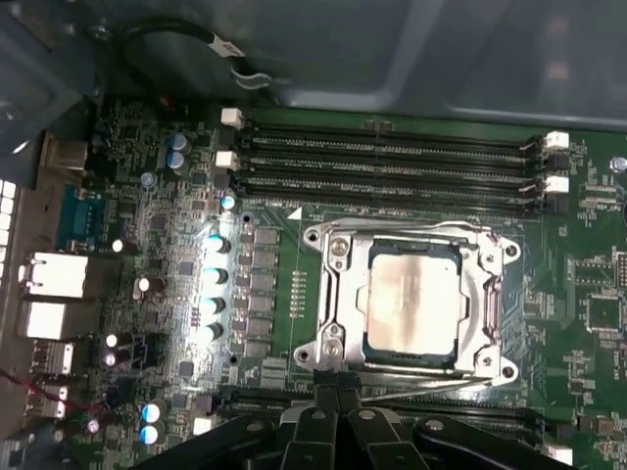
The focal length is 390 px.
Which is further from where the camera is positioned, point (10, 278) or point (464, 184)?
point (464, 184)

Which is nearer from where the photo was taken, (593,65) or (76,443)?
(593,65)

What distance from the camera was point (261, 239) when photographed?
0.18 m

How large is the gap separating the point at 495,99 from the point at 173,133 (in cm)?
15.5

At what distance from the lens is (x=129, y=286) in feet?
0.61

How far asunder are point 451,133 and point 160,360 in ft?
0.59

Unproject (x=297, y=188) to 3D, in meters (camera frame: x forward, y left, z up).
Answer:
(0.189, 0.008, 0.025)

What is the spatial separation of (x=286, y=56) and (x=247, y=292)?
0.348ft

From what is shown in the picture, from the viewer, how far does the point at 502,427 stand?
175mm

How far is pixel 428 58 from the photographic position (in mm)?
150

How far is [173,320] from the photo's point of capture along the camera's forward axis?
18.5cm

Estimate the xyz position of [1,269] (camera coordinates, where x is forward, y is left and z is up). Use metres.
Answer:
(0.149, 0.121, -0.012)

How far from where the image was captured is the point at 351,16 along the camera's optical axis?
133 mm

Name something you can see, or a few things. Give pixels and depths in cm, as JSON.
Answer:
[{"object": "metal-framed socket", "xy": [339, 294], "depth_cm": 18.0}, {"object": "cpu", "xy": [409, 299], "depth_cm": 17.7}]

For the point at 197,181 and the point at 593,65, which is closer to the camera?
the point at 593,65

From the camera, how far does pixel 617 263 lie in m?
0.19

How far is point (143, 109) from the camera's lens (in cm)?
19.7

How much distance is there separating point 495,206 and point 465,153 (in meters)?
0.03
